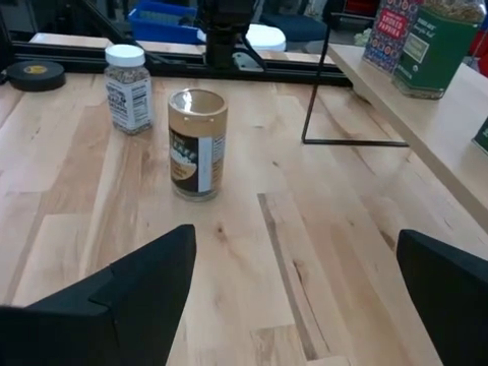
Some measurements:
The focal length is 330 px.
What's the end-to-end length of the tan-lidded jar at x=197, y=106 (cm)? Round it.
12
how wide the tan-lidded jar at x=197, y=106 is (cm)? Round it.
5
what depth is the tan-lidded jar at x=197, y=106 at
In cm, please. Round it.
34
